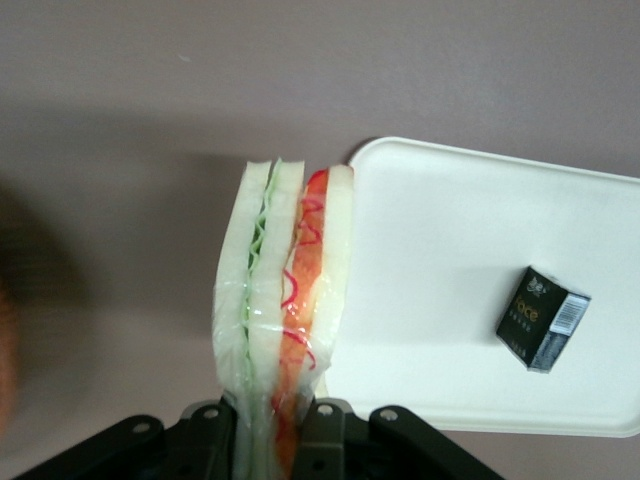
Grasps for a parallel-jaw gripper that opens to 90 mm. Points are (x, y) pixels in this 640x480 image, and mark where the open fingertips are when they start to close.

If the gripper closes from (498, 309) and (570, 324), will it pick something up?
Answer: Yes

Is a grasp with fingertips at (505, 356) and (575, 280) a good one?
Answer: Yes

